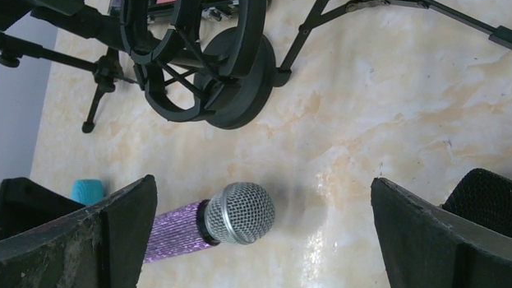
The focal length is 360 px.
### tool tip to the silver grille, distance please
Answer in centimetres. No need to be exact. Leave out the unit.
13

### Is the black mic at [489, 200] positioned less than 9.1 cm from the arm's fingertips? Yes or no?
no

### Does aligning the hand with the round stand at [240, 111] involve moving right? Yes or no?
no

### In the approach direction, what's the distance between the fingertips and the round stand at [240, 111], in centimetres? No need to be exact. Leave out the unit.
17

